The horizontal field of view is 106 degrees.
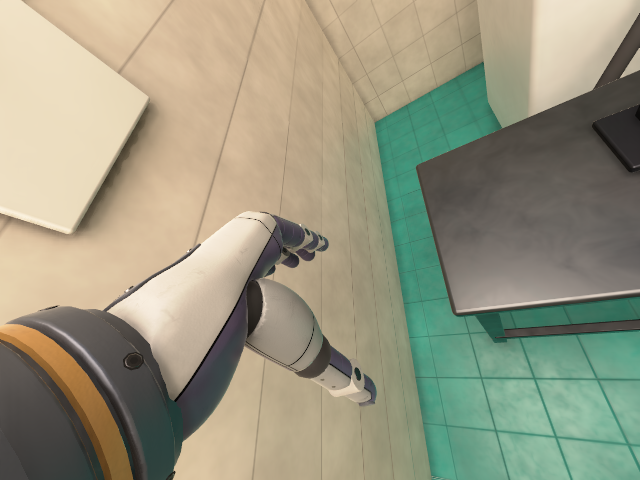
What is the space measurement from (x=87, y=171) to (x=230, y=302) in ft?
1.270

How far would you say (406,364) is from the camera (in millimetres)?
1139

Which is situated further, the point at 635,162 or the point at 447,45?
the point at 447,45

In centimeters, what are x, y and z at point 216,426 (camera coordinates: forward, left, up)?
(38.4, 16.4, -29.5)

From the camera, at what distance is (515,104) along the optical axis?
1062 millimetres

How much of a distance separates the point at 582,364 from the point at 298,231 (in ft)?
4.303

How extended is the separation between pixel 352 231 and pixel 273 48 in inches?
30.23

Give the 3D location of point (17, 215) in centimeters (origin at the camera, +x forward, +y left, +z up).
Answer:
(26.4, 32.9, 2.7)

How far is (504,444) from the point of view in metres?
0.932

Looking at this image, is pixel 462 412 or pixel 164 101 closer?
pixel 164 101

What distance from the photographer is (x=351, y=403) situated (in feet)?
2.285

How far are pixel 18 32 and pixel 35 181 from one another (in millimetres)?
201

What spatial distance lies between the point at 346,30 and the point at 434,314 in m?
1.802

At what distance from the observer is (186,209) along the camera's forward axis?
445 mm

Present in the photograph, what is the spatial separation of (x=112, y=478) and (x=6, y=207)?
1.217ft

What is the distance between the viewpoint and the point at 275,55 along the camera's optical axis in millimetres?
916

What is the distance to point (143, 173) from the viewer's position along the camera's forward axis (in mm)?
400

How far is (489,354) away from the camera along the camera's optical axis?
106.3cm

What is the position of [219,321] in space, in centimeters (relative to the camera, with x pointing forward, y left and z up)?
(7.6, 3.1, -2.5)

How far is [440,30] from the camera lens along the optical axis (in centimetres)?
155.5

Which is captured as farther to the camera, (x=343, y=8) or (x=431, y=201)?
(x=343, y=8)

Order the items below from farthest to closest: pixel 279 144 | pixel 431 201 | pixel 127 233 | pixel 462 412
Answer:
pixel 462 412
pixel 279 144
pixel 431 201
pixel 127 233

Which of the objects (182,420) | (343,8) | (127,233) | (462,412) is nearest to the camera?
(182,420)
